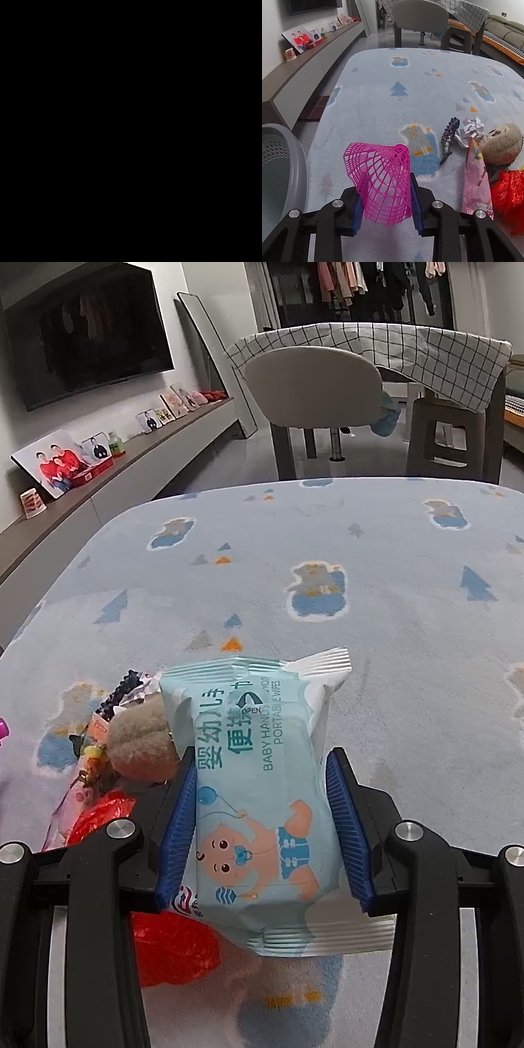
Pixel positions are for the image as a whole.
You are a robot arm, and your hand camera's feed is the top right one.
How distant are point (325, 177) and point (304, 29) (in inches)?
52.56

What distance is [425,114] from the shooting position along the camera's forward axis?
23.7 centimetres

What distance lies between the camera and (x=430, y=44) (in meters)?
2.075

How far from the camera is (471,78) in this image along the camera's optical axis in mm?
336

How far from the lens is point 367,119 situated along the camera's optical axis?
228 mm

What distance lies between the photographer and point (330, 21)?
140.0 cm

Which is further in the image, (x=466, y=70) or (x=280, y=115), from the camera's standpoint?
(x=280, y=115)

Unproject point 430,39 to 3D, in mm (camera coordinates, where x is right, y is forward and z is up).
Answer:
(715, 2333, 1754)

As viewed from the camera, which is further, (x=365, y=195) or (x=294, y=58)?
(x=294, y=58)

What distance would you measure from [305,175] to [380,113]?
0.149m

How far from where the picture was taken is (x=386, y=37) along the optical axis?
8.224 ft

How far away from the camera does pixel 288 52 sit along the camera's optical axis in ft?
2.225

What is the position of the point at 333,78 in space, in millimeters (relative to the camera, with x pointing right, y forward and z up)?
(-560, 1240, 505)

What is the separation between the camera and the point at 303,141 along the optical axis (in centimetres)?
75.2

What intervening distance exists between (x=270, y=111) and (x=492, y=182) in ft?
2.304

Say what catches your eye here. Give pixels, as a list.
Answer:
- pink plastic shuttlecock (382, 184)

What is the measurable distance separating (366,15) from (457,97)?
333.1 centimetres

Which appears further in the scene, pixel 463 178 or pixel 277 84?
pixel 277 84
